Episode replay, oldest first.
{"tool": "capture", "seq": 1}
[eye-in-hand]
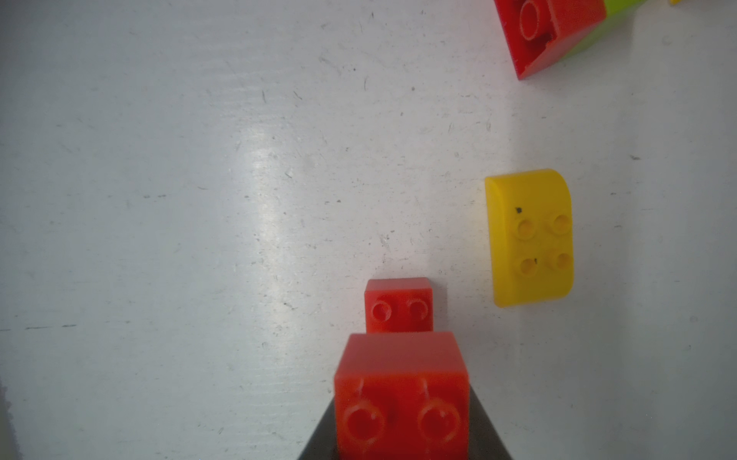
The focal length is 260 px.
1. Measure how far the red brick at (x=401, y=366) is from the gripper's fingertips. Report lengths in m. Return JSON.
{"value_m": 0.039}
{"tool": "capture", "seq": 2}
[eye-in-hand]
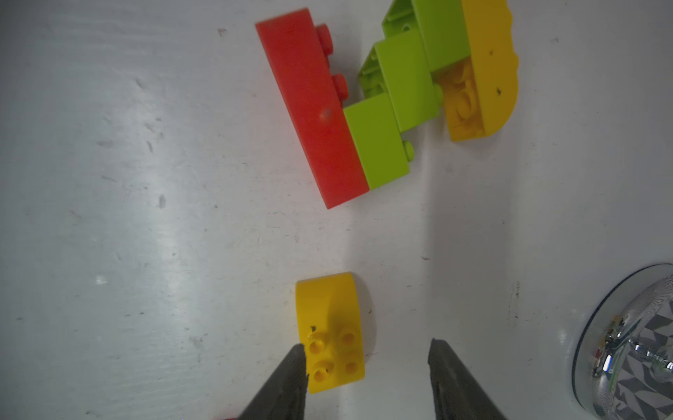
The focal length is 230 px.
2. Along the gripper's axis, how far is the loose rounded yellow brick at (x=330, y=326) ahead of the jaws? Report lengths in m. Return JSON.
{"value_m": 0.024}
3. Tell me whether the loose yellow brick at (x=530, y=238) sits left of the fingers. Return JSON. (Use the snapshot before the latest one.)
{"value": false}
